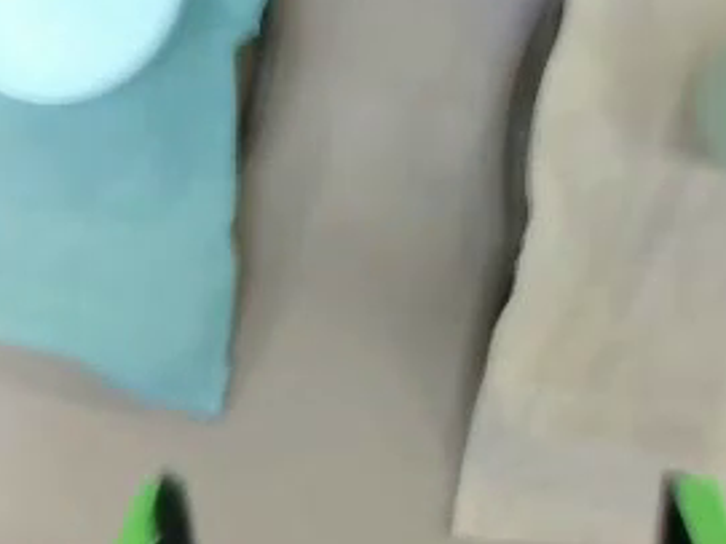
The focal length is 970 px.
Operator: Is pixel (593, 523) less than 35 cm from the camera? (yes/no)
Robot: No.
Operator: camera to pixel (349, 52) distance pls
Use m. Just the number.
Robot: 0.432
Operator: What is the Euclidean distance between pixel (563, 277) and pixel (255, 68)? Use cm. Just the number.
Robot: 16.6
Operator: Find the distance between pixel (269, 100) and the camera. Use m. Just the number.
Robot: 0.440
